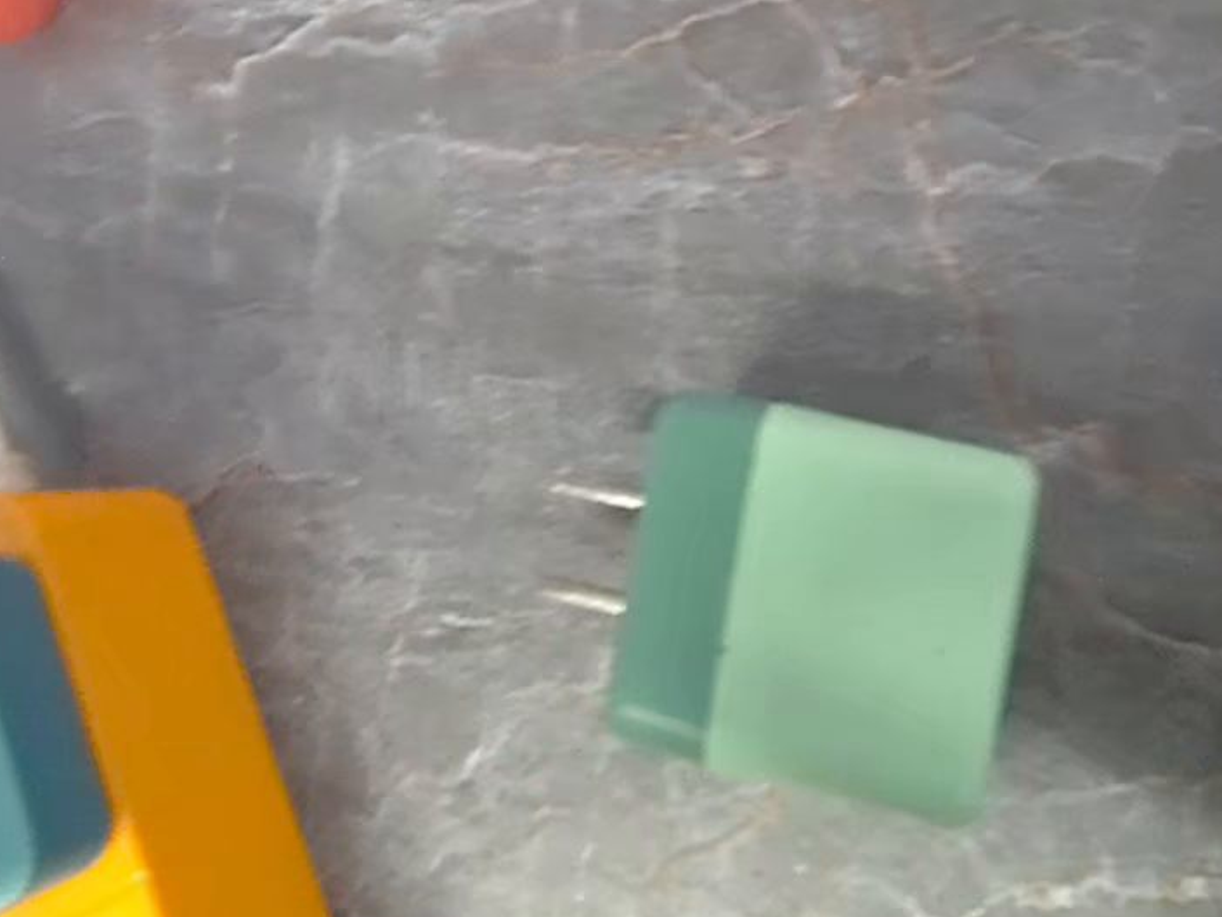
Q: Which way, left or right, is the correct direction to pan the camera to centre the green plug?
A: Right.
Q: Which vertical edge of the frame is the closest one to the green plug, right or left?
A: Right.
